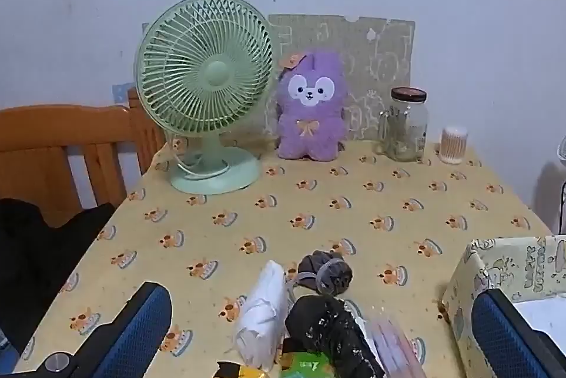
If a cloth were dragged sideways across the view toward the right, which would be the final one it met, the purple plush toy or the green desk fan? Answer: the purple plush toy
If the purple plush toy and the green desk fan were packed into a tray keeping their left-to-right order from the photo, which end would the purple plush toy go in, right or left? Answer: right
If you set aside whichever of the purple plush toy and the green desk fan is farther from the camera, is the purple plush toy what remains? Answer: no
